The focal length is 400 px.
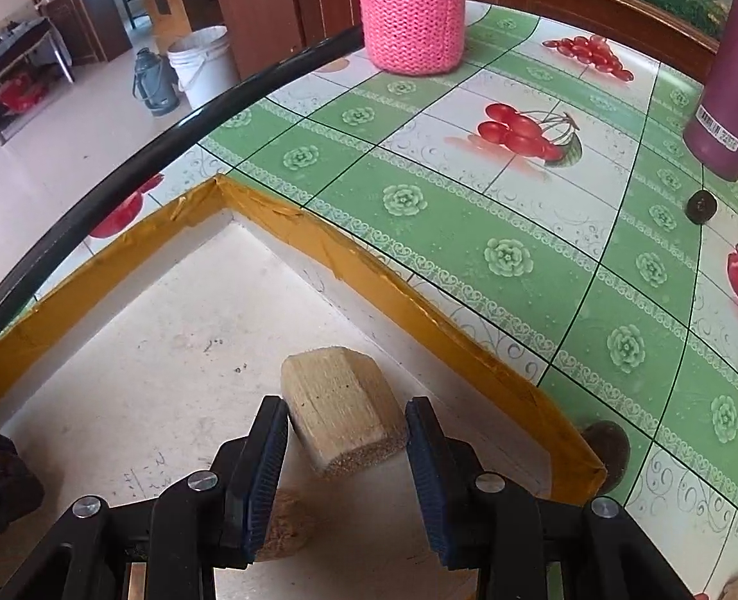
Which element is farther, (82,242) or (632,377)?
(82,242)

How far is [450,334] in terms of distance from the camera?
104 millimetres

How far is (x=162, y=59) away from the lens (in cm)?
145.7

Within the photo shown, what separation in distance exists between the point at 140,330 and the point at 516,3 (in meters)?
1.120

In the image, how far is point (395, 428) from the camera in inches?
4.13

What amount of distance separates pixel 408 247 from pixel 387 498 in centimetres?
10.5

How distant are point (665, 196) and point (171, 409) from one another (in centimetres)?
29.2

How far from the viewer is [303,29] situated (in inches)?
42.33

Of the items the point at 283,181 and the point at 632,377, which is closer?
the point at 632,377

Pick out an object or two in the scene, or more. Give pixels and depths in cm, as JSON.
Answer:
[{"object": "fruit-print tablecloth", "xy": [472, 211], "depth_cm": 18.3}]

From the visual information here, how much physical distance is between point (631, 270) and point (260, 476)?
182 mm

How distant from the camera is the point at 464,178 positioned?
0.641 feet

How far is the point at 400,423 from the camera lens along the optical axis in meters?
0.111

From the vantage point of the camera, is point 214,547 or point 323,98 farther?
point 323,98

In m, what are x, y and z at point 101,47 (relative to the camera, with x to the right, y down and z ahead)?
(-2.236, -2.192, 2.269)

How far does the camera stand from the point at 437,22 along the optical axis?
217 mm

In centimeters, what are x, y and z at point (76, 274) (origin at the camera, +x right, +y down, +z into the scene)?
(-12.2, -1.1, 13.2)

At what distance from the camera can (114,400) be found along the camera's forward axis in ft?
0.452
